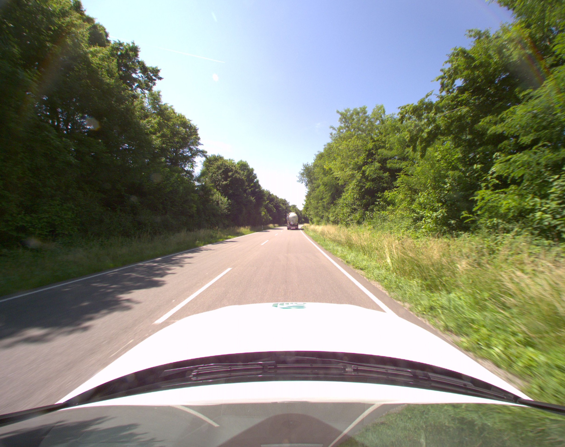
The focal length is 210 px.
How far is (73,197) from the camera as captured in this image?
1104 centimetres

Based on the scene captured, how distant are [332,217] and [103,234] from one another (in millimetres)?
23738

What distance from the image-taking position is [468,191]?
7.75m

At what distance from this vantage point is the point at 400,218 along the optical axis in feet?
40.6

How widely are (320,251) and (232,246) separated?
618 cm

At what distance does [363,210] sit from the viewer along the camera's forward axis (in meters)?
18.4

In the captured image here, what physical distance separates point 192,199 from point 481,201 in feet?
82.4

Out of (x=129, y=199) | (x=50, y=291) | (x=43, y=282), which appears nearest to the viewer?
(x=50, y=291)

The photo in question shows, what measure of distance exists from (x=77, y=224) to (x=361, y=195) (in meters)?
19.3

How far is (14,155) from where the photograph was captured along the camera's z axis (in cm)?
914

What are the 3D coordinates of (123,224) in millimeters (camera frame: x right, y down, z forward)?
(-11164, 186, 14437)

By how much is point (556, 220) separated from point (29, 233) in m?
17.7

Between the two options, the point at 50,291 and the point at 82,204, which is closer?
the point at 50,291

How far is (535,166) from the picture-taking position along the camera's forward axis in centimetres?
576

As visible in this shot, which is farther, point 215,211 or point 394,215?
point 215,211

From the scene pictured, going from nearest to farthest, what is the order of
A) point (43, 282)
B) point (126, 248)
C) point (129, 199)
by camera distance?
point (43, 282) < point (126, 248) < point (129, 199)

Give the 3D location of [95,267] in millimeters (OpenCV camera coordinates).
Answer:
(-6507, 1522, 7196)

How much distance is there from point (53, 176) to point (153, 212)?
867cm

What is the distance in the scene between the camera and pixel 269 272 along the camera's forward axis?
6.55 metres

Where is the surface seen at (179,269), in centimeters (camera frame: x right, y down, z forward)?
(-362, 158, 714)

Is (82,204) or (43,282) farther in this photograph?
(82,204)

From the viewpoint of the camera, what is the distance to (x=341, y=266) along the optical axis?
293 inches

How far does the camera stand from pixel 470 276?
3.78 metres
